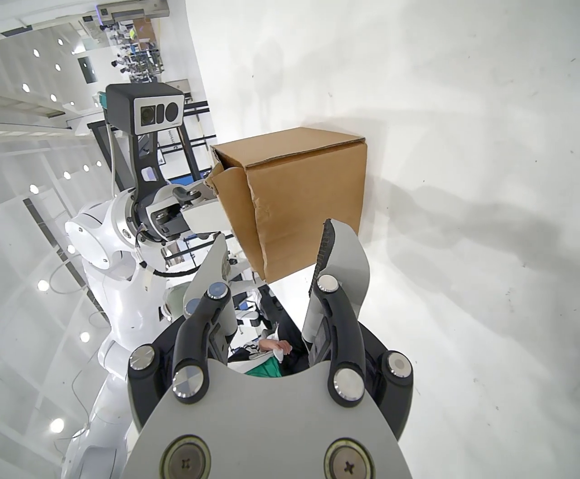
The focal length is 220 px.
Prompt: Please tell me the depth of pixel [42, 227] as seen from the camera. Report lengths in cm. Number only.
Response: 385

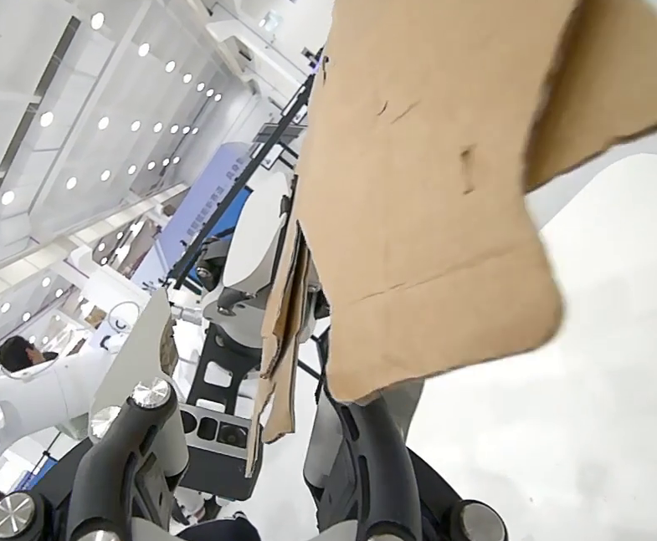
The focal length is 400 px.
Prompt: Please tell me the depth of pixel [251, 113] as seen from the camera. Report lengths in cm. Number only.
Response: 648

